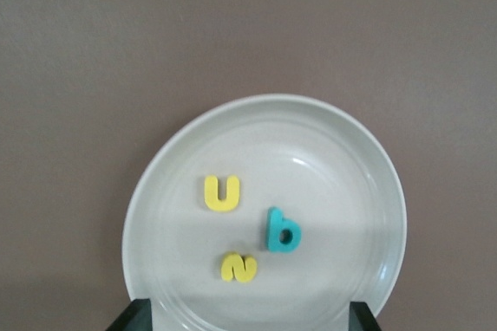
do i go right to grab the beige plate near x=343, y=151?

Yes.

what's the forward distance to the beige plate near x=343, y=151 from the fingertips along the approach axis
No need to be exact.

0.09 meters.

